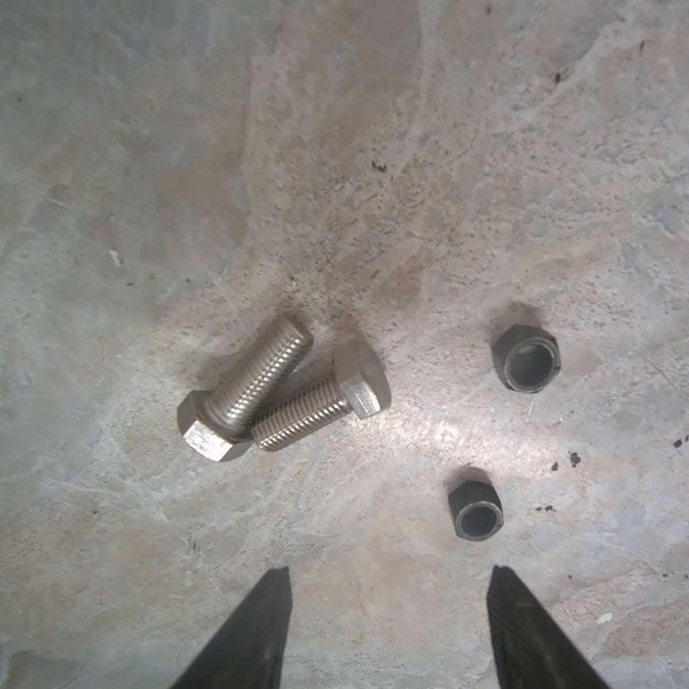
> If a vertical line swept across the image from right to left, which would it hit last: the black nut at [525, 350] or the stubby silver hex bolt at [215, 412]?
The stubby silver hex bolt.
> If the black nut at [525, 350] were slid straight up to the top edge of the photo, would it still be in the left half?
No.
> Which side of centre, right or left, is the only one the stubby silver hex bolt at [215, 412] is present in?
Left.
